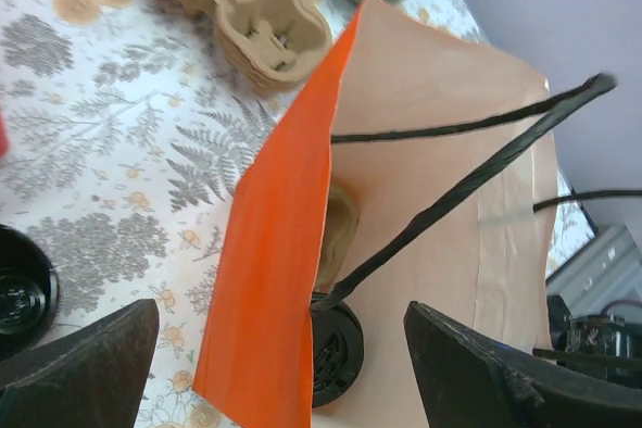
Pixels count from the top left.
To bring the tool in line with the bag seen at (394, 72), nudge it right.
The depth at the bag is 24 cm.
